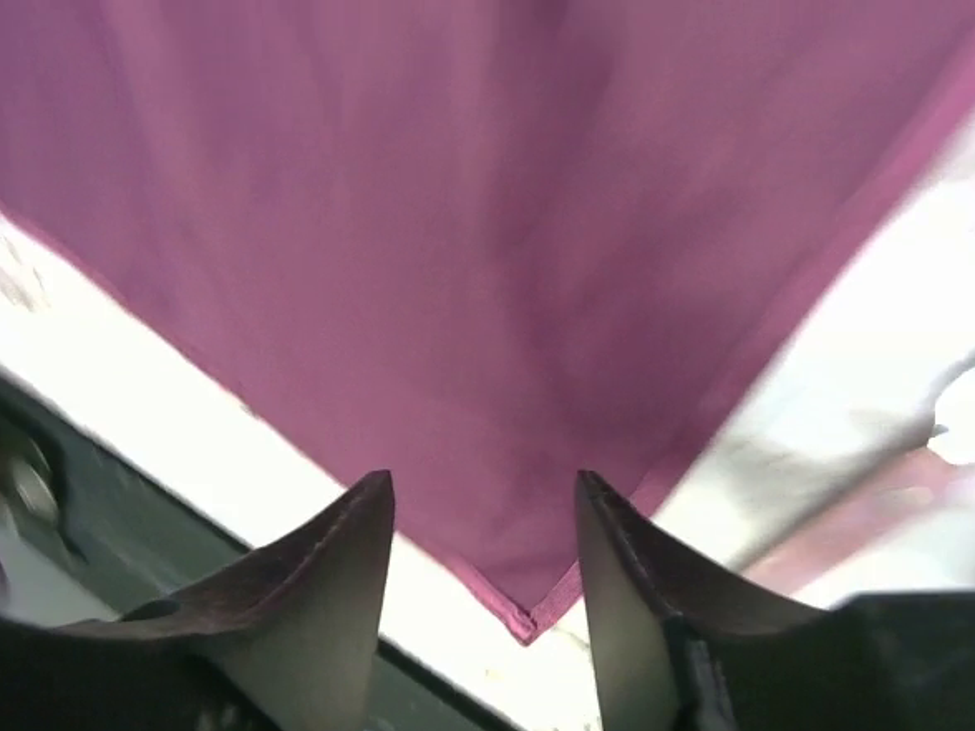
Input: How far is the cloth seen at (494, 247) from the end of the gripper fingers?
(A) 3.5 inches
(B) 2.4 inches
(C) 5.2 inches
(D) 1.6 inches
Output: B
